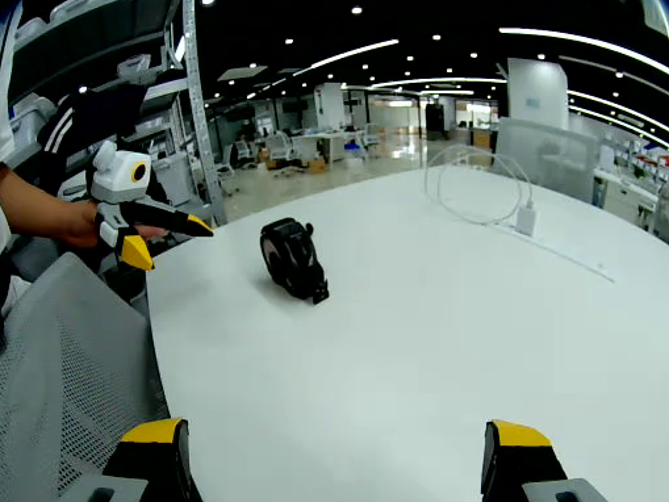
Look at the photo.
the spot at x=522, y=411 camera distance: 156 millimetres
distance the spot at x=316, y=347 to the spot at x=488, y=489: 218 millimetres
lens-to-spot at x=488, y=489 distance: 53 millimetres
